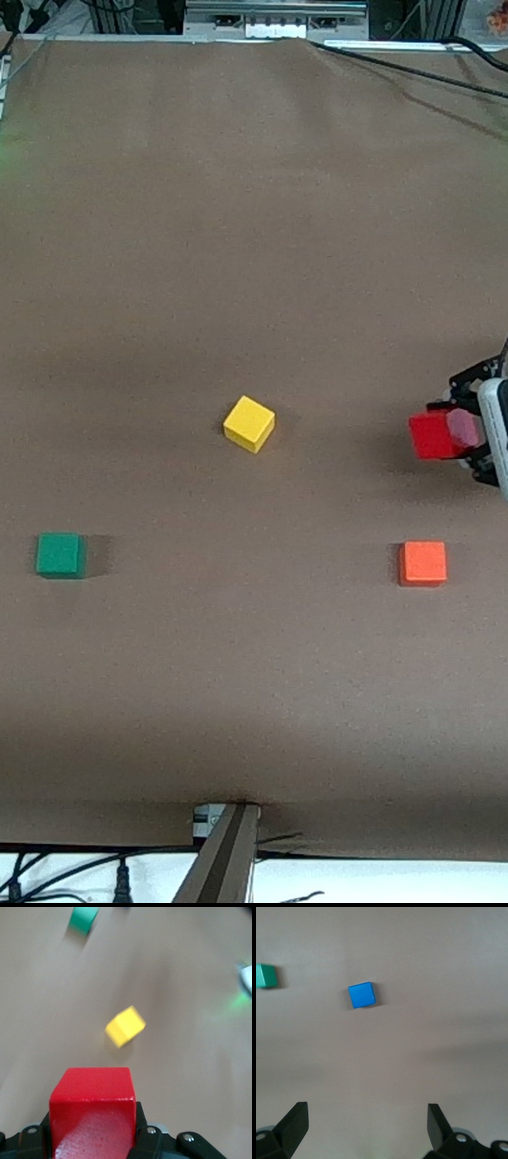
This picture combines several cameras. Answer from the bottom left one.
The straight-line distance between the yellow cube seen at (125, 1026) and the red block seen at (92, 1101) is 0.30m.
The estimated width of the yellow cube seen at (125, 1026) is 0.05m.
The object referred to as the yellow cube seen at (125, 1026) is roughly 0.08m long.
